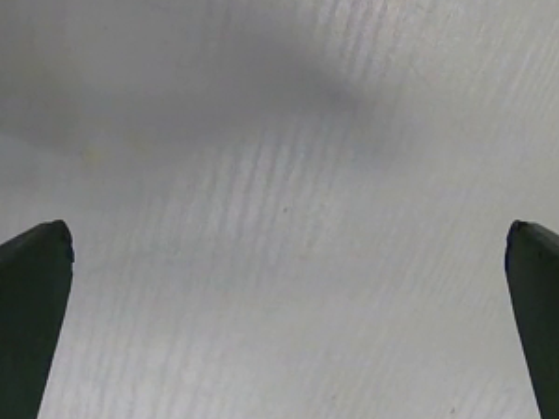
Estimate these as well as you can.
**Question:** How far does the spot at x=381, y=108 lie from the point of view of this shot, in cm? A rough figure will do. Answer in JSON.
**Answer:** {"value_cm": 17}

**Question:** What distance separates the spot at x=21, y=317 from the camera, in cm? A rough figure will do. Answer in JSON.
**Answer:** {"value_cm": 12}

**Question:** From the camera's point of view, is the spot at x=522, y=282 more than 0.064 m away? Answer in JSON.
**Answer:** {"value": true}

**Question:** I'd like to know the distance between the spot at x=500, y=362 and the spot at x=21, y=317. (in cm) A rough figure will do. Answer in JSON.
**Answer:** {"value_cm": 15}

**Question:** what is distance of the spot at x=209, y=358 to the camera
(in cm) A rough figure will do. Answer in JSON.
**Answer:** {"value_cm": 20}

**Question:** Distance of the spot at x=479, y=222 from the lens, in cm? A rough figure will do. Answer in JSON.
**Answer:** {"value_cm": 20}

